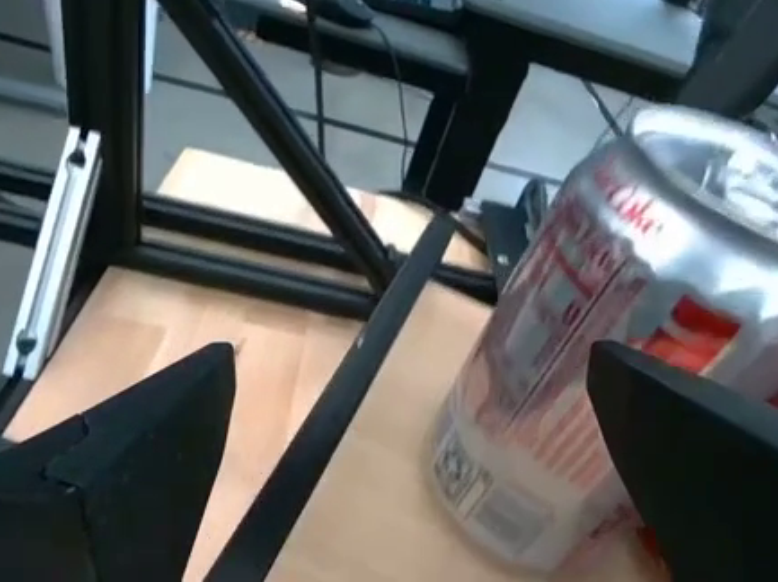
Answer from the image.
<question>How far should I advance the hand so its fingertips are level with the silver can at x=710, y=255 (centimeters)? Number only.</question>
<answer>0.7</answer>
<question>how far should the hand go to the side and up or down to be in front of the silver can at x=710, y=255
Report lengths in centimeters.</question>
<answer>right 5.5, up 1.8</answer>
<question>Give the lateral move that would center the gripper on the thin dark bar at x=254, y=545. Report lengths in centimeters.</question>
<answer>left 3.5</answer>
<question>If I want the jaws centered on the can lid at x=777, y=194 vertically in the wrist view, how far up or down do I go (centimeters)?</question>
<answer>up 2.8</answer>
<question>In gripper-forward terms, how far away is the can lid at x=777, y=194 from the tips (centimeters)? Number only.</question>
<answer>1.7</answer>
<question>With respect to the gripper, is the can lid at x=777, y=194 located on the left or on the right?</question>
<answer>right</answer>
